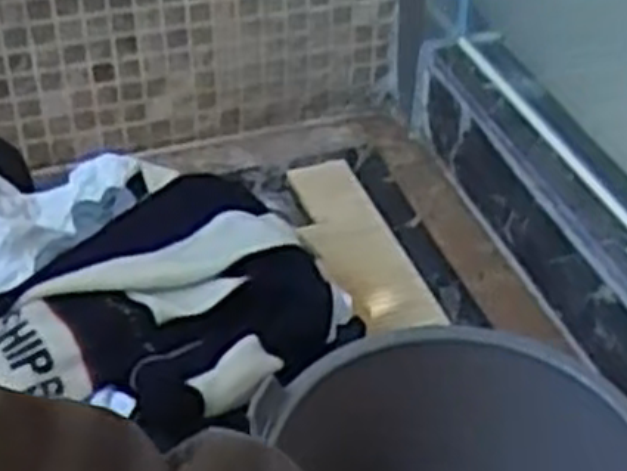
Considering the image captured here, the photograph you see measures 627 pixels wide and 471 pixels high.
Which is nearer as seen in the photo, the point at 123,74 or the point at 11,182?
the point at 11,182

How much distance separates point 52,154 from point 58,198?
300 millimetres

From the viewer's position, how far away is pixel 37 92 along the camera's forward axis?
4.720ft

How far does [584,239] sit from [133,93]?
2.219 feet

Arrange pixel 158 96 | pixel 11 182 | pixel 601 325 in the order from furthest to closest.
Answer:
pixel 158 96, pixel 11 182, pixel 601 325

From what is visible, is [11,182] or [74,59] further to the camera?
[74,59]

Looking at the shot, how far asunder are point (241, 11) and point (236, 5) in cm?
1.2

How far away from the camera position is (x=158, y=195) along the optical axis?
0.994 m

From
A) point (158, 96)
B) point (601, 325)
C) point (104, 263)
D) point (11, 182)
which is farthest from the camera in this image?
point (158, 96)

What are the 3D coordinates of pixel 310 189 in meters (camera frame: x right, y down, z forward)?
(-0.003, -0.053, 1.292)

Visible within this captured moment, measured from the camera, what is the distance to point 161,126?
4.755 ft

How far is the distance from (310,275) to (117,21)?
0.701 m

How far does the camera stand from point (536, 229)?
3.744ft

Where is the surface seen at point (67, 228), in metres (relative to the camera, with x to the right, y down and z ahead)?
(-0.244, -0.007, 1.121)

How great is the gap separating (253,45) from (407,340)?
2.941 ft

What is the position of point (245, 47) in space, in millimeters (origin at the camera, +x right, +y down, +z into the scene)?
(-96, -267, 1601)

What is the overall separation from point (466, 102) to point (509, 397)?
23.68 inches

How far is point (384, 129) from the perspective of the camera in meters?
1.479

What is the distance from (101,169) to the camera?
1180 mm

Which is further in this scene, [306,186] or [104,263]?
[306,186]

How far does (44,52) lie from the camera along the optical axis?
1443mm

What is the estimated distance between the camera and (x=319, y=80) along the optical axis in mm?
1561

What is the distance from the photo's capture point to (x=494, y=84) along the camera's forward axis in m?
1.268
